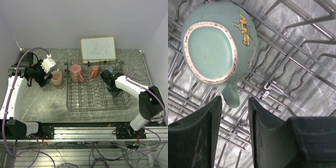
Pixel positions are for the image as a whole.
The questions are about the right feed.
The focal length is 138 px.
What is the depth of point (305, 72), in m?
0.187
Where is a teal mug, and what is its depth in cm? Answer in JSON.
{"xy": [217, 47], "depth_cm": 10.0}
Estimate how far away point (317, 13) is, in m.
0.167
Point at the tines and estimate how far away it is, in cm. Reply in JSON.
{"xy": [314, 41], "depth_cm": 15.1}
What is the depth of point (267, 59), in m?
0.185
